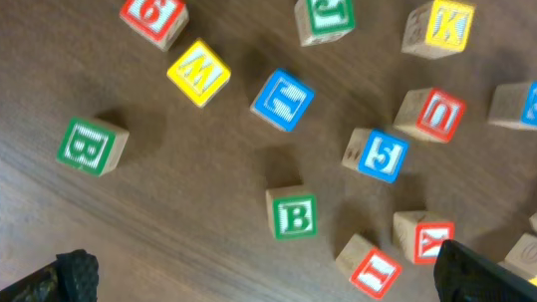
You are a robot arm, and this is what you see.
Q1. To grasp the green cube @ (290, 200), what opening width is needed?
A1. about 34 millimeters

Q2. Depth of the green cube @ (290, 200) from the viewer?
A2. about 221 millimeters

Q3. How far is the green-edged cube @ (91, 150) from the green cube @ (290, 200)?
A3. about 133 millimeters

